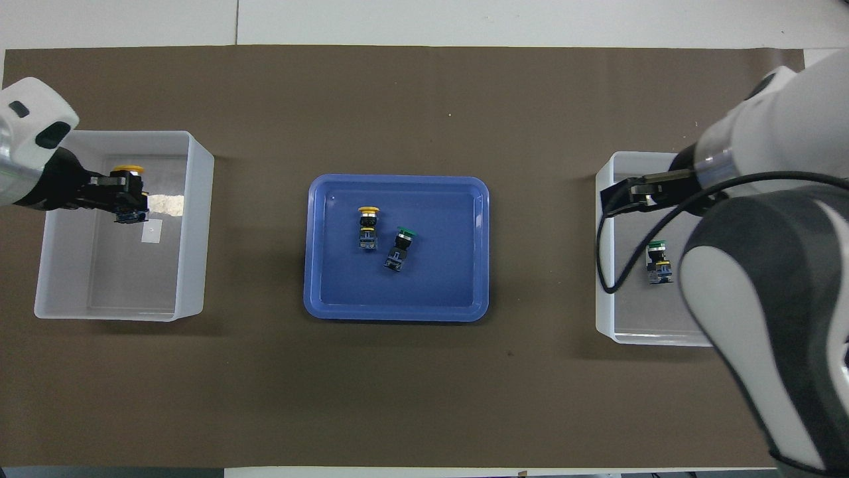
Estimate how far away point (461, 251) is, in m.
0.852
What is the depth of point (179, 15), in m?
0.914
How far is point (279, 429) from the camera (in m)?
0.817
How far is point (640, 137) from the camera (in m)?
0.878
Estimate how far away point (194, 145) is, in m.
0.378
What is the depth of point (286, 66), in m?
0.890
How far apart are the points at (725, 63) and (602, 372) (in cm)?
64.8
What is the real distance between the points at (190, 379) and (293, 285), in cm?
24.4
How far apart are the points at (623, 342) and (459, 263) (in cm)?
33.1
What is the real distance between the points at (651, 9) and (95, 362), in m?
1.263
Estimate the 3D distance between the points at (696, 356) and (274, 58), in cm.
98.0
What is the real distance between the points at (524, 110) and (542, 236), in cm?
24.7
